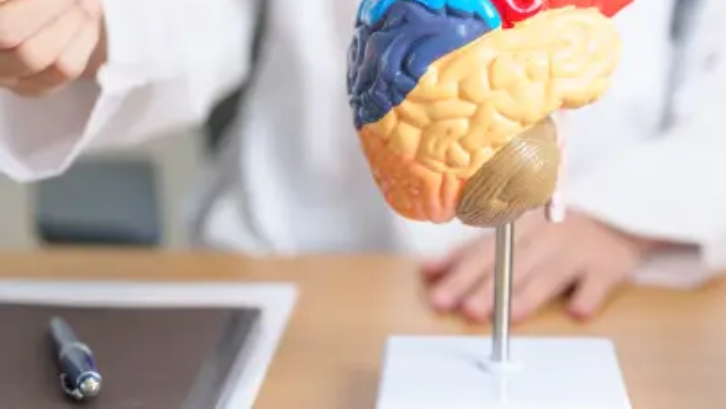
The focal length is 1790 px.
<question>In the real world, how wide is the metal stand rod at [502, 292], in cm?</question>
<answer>0.7 cm</answer>
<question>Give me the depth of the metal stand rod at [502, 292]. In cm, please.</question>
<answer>83.0 cm</answer>
